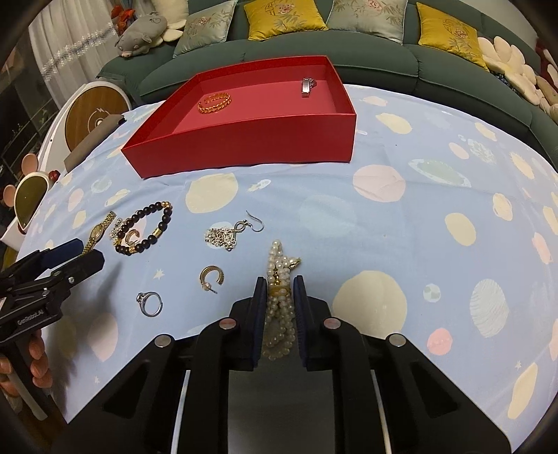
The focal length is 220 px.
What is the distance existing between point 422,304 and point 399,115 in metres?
0.237

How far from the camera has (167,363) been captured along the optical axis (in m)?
0.054

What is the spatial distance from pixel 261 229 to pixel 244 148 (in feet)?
0.258

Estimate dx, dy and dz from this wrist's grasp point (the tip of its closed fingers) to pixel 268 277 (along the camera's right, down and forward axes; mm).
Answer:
(-8, -5, 0)

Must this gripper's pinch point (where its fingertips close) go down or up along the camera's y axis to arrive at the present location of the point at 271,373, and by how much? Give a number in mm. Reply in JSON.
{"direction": "down", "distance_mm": 48}

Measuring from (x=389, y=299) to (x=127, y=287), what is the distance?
0.201 metres

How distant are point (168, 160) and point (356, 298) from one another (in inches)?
8.25

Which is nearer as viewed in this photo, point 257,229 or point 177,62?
point 257,229

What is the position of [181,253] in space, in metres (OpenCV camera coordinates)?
(-0.077, 0.021, 0.156)

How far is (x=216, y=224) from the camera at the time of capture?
0.546 ft

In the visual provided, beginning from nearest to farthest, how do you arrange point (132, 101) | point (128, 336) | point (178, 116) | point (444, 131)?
point (128, 336)
point (444, 131)
point (178, 116)
point (132, 101)

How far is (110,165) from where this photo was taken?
270 mm

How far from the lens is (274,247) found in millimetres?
143

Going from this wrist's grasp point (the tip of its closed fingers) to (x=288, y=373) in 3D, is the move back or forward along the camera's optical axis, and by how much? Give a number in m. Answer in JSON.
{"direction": "back", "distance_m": 0.028}

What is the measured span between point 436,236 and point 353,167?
0.093m

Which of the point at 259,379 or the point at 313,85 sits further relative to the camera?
the point at 313,85

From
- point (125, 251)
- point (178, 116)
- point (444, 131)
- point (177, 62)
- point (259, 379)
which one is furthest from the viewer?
point (177, 62)

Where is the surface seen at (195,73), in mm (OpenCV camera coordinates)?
(-390, -706, 752)

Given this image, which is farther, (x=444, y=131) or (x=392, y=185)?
(x=444, y=131)

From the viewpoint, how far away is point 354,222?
150 mm

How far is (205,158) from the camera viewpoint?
19.3 cm

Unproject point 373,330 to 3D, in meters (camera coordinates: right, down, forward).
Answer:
(0.056, 0.061, 0.108)

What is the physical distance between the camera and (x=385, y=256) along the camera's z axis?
0.431 feet

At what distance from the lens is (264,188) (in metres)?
0.179

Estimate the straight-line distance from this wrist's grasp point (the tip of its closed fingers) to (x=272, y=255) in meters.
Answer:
0.022

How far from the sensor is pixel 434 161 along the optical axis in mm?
173

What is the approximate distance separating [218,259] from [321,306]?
0.086 metres
